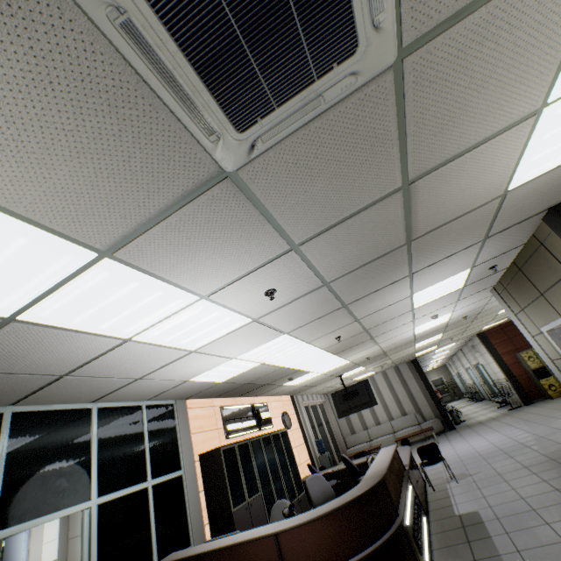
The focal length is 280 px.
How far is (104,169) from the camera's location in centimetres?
137

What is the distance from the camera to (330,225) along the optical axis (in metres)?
2.37

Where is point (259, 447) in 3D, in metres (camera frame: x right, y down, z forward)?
(-0.51, 3.93, 6.60)

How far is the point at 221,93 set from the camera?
1.20 metres

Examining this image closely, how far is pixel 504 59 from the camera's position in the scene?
5.08 ft

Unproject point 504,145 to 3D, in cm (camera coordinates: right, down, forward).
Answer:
(174, -105, 218)

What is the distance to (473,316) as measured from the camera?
8.63m

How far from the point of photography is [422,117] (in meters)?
1.71

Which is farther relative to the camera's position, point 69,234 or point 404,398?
point 404,398

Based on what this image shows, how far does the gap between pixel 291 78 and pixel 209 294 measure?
1.92 m

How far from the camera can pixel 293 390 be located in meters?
10.0

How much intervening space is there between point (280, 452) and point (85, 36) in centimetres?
831

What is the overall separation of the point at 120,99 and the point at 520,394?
16.4 meters

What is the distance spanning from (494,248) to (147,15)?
4776 millimetres

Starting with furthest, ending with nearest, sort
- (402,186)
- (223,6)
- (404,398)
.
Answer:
(404,398) > (402,186) > (223,6)

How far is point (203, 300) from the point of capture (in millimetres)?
2725

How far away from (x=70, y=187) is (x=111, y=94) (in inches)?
20.9

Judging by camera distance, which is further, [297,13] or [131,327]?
[131,327]

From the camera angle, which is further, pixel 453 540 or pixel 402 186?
pixel 453 540

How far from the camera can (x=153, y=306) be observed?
2.54 meters

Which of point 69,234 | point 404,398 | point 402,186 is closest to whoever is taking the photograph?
point 69,234

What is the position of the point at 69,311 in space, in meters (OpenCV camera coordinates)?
(-1.67, 0.25, 2.22)

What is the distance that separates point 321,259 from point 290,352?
312 cm
